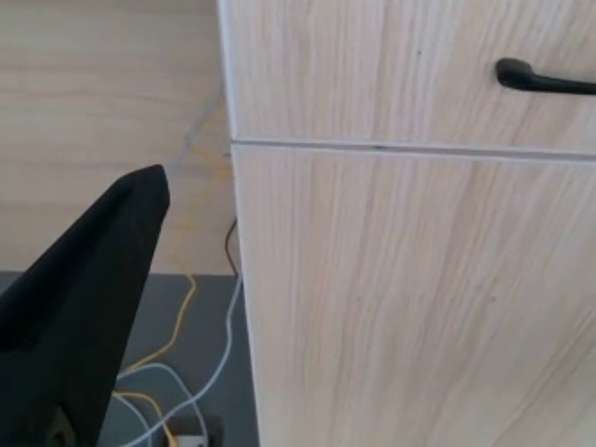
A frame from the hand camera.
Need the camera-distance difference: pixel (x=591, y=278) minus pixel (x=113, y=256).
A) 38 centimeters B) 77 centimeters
A) 38 centimeters
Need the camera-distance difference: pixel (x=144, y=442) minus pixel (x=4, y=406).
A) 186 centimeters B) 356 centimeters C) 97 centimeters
C) 97 centimeters
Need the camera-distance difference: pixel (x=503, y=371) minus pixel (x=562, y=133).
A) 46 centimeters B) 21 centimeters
B) 21 centimeters
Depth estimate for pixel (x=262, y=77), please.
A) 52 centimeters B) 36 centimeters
B) 36 centimeters
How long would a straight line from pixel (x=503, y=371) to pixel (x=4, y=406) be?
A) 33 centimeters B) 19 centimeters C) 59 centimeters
C) 59 centimeters
